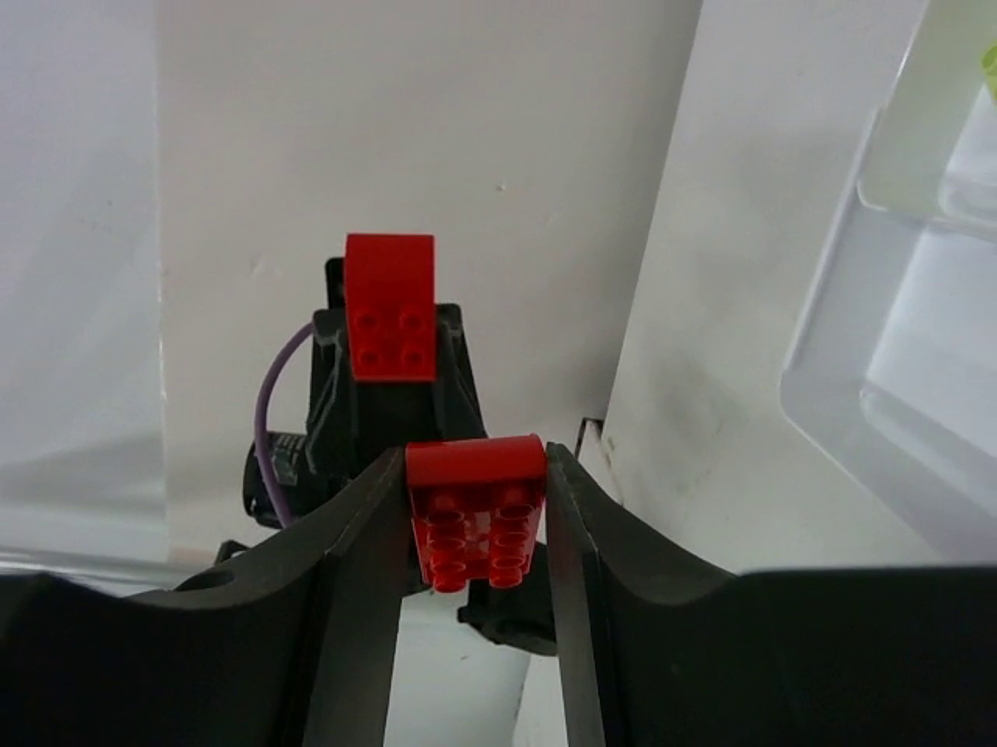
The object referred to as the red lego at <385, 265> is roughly 5.4 centimeters long.
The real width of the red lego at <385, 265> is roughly 3.2 centimeters.
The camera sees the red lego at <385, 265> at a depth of 22.5 centimeters.
